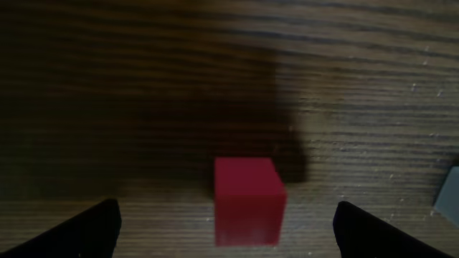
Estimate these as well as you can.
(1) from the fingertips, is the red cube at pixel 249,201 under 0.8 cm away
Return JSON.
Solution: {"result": false}
